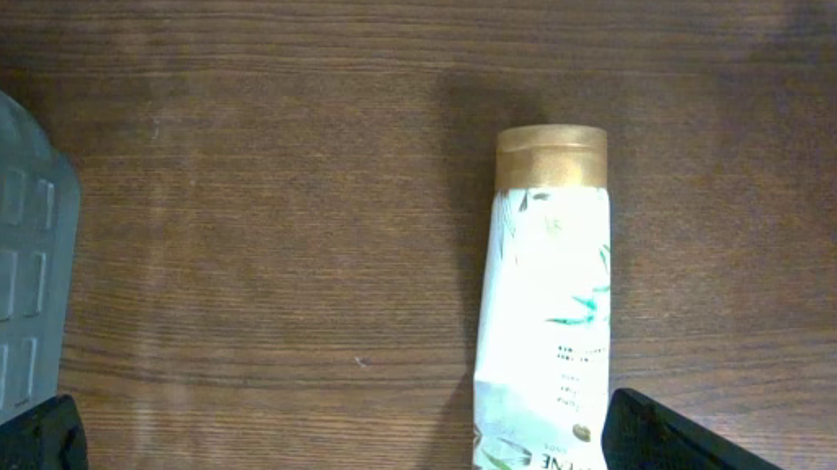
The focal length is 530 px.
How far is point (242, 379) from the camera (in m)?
0.27
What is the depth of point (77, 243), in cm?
27.8
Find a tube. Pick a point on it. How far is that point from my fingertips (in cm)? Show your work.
Where the fingertips would meet: at (342, 422), depth ≈ 9.5 cm
Tube: at (539, 377), depth ≈ 23.8 cm
Forward = object depth - fingertip depth = 23.8 - 9.5 = 14.3 cm
Right of the fingertips ≈ 8.7 cm
Down from the fingertips ≈ 3.1 cm
Straight-line distance = sqrt(forward^2 + right^2 + down^2) = sqrt(14.3^2 + 8.7^2 + 3.1^2) = 17.0 cm
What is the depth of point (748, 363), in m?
0.26
